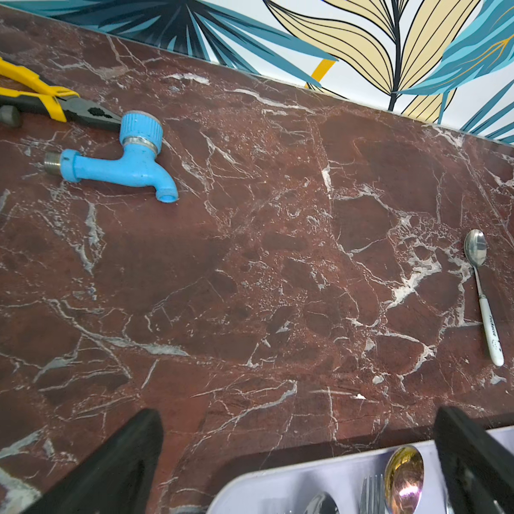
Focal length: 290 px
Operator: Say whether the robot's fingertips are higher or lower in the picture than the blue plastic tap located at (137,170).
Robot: In the picture, the robot's fingertips appear lower than the blue plastic tap located at (137,170).
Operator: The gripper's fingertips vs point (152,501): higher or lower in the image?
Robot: The gripper's fingertips are higher in the image.
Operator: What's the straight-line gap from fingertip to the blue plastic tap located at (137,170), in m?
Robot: The straight-line distance between the gripper tips and the blue plastic tap located at (137,170) is 0.266 meters.
